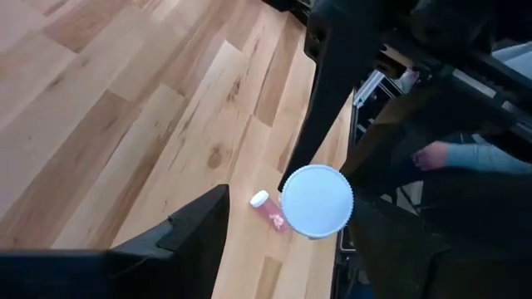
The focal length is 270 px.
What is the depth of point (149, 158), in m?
0.32
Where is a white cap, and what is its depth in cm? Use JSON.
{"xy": [317, 195], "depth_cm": 9.6}
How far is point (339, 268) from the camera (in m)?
0.44
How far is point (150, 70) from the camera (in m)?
0.35
